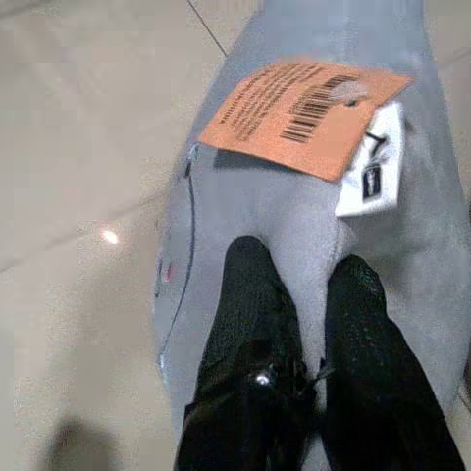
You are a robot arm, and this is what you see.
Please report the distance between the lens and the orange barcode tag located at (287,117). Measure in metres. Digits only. 0.111
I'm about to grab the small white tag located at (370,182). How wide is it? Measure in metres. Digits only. 0.011
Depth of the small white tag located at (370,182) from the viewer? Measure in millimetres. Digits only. 91
